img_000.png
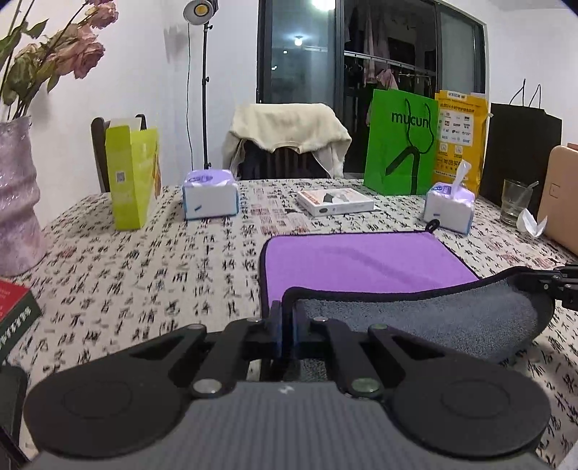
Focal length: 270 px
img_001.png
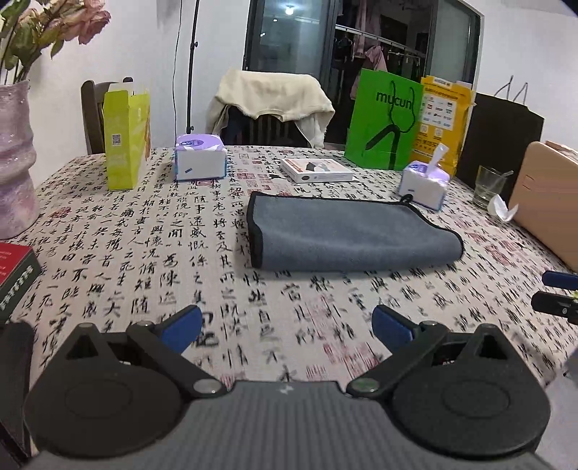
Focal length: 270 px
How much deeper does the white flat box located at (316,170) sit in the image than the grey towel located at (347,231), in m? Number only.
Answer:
0.183
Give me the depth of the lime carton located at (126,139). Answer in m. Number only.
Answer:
0.378
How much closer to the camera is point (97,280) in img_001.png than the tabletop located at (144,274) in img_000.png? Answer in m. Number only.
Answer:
0.067
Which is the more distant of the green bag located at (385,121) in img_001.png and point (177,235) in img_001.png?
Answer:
green bag located at (385,121) in img_001.png
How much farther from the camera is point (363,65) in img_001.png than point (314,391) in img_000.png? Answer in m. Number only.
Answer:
2.527
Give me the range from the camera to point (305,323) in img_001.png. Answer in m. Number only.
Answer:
0.234
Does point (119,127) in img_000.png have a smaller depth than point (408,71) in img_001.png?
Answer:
Yes.
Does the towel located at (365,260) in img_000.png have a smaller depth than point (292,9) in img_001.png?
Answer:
Yes.
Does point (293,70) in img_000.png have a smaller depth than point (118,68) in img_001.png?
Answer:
No.
